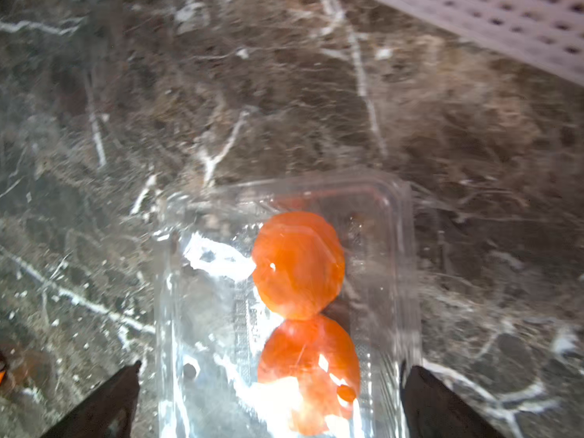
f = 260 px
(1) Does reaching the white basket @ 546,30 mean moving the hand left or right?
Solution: Right
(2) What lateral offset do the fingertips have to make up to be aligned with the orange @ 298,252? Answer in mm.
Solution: 14 millimeters to the right
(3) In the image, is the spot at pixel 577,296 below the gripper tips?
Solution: No
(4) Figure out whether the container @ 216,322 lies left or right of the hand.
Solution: Left
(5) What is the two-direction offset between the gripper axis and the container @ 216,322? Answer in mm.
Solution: 43 millimeters to the left, 67 millimeters down
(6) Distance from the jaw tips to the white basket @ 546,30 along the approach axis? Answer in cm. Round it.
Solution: 11 centimeters
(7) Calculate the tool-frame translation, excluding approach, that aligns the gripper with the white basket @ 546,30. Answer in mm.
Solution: 143 millimeters to the right, 113 millimeters up
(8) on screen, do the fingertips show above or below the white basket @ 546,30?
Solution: Below
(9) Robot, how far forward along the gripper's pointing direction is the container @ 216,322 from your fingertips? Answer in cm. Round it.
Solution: 9 centimeters
